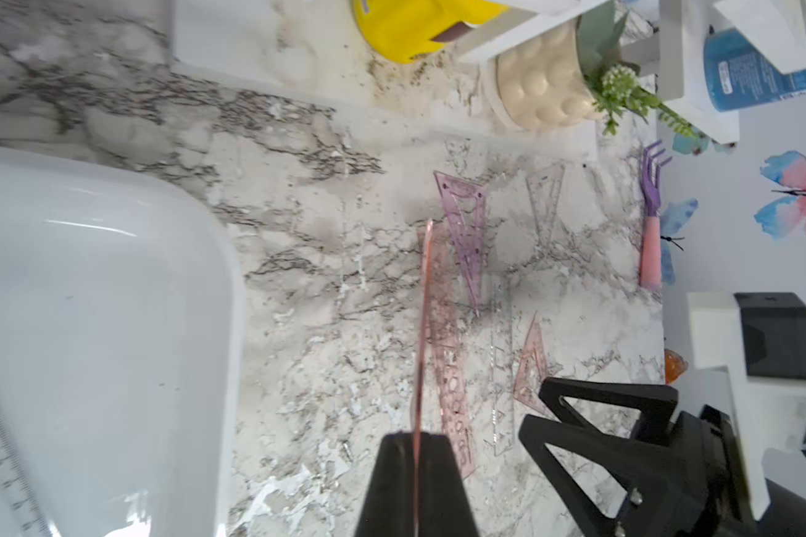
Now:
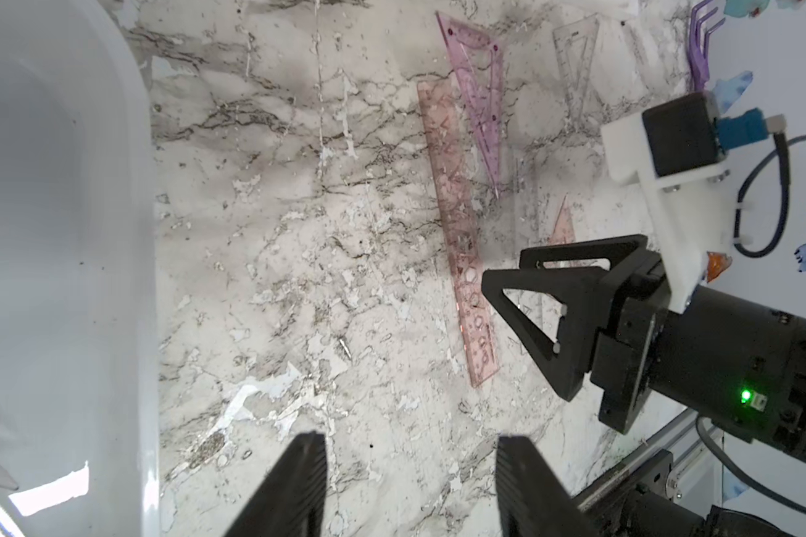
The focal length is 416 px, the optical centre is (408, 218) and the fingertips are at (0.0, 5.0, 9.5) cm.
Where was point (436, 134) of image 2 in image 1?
[430, 267]
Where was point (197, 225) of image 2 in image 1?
[245, 350]
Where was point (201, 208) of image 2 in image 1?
[249, 336]
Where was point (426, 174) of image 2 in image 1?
[421, 300]
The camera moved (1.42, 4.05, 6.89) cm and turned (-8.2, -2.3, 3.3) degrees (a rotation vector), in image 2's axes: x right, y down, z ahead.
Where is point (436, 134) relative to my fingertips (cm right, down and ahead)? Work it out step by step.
Match in image 1: (430, 267)
Lens distortion: small, but non-square pixels can throw off triangulation
Depth by eye: about 28.4 cm
Right of the camera: about 1.9 cm
Down from the camera: about -5.4 cm
Offset = (right, down, depth) - fingertips = (1.9, -5.4, 28.4) - (0.0, 5.0, 9.5) = (1.9, -10.4, 18.9) cm
Between the fingers? no
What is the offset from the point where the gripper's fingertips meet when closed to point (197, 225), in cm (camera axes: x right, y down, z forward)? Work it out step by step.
Match in image 1: (245, 350)
Lens distortion: small
Without the rotation = (245, 350) rotated by (8.2, 2.3, -3.3) degrees = (275, 294)
Shift in x = 275 - 197 = 78 px
Pixels from centre = 275 - 408 = -133 px
Depth = (focal length * move right - pixels from centre * move ahead) / shift = (416 * 1.42 - (-133) * 6.89) / 78 = (590.72 - (-916.37)) / 78 = 1507.09 / 78 = 19.3 cm
Right of the camera = (x - centre x) * depth / focal length = (197 - 408) * 19.3 / 416 = -9.8 cm
Down from the camera = (y - centre y) * depth / focal length = (225 - 218) * 19.3 / 416 = 0.3 cm
Offset = (right, down, depth) - fingertips = (-9.8, 0.3, 19.3) - (0.0, 5.0, 9.5) = (-9.8, -4.7, 9.8) cm
Between the fingers? no
